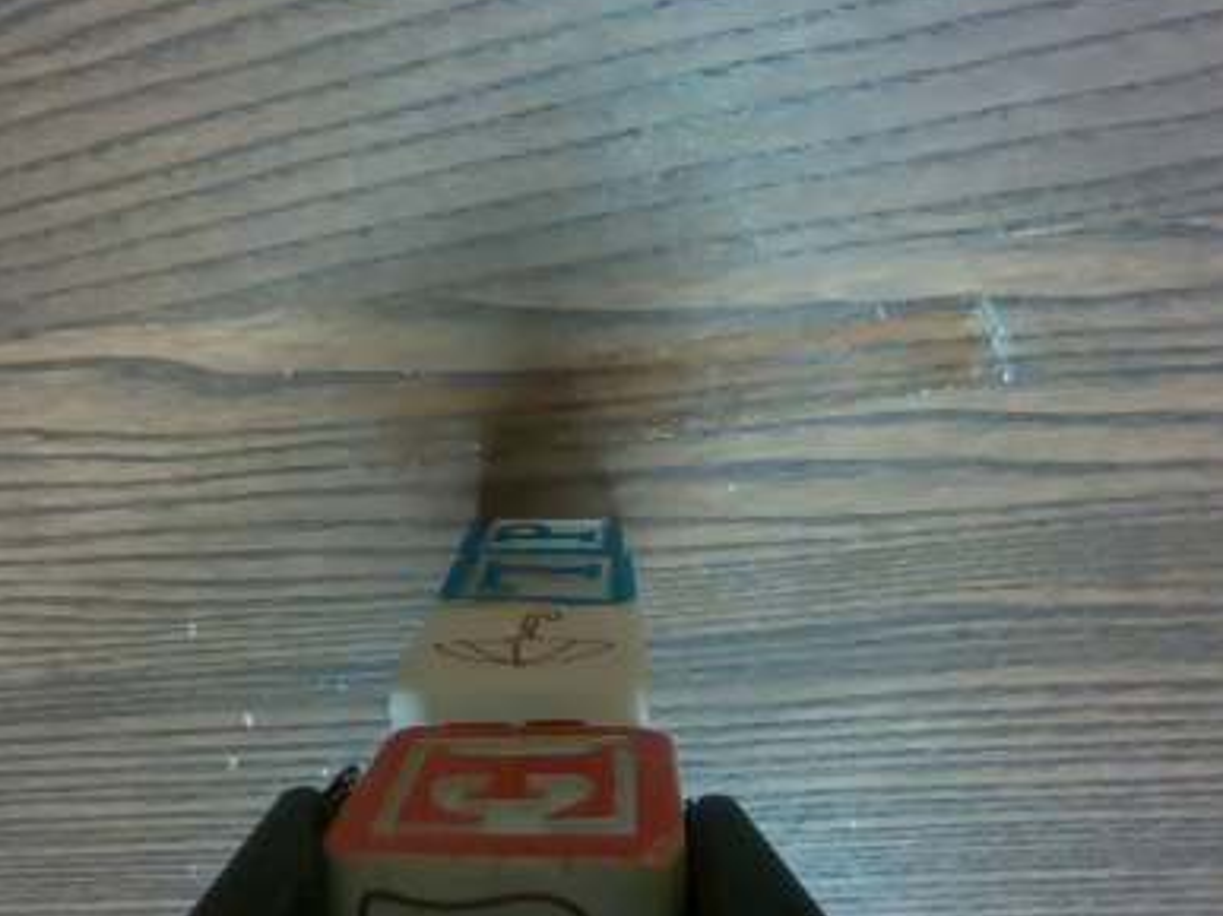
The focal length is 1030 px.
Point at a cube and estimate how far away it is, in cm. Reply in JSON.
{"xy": [505, 841], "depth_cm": 7.9}
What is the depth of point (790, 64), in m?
0.190
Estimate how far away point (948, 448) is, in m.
0.200
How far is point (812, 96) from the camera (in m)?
0.190
